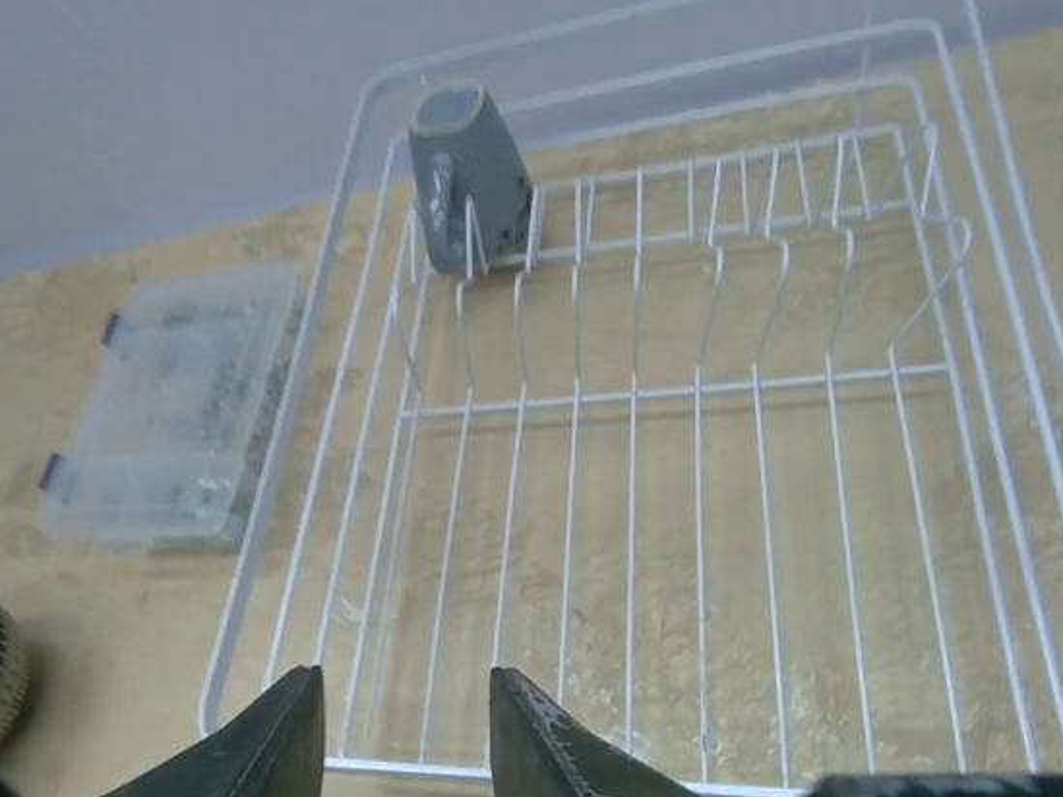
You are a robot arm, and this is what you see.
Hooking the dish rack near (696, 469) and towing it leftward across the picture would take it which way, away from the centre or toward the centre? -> Toward the centre
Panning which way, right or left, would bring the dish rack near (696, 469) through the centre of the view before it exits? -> Right
